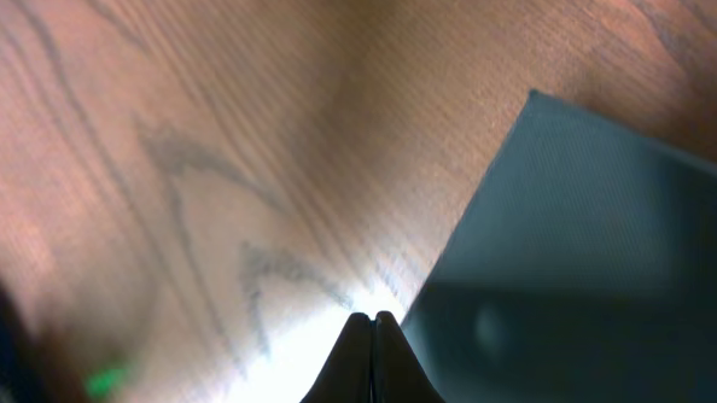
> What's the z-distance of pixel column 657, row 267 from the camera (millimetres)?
About 99 mm
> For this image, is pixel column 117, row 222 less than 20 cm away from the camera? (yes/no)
No
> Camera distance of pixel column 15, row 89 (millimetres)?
About 293 mm
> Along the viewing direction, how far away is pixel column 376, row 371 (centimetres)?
About 6.9 cm
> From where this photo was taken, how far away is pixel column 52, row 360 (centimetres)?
About 26.2 cm
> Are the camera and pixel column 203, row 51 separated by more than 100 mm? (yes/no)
Yes
